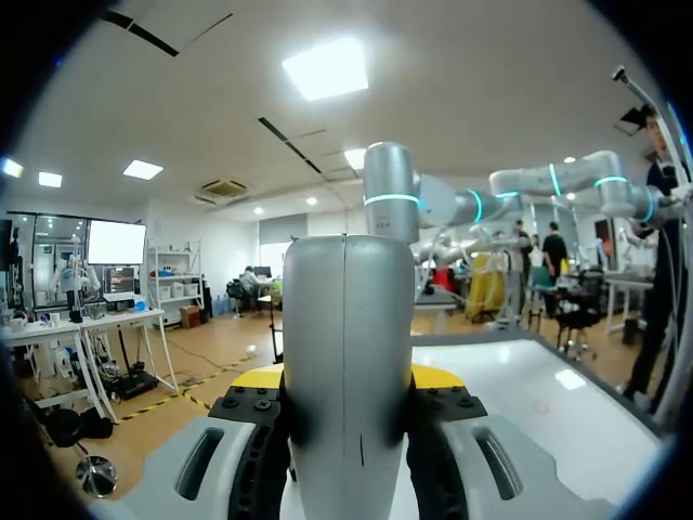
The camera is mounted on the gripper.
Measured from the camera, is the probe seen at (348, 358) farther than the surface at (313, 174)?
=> no
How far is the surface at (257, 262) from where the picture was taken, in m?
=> 5.778 metres
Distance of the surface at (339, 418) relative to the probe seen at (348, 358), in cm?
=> 2.4 centimetres
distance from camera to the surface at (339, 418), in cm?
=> 6.9 centimetres
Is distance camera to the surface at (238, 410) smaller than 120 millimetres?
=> yes
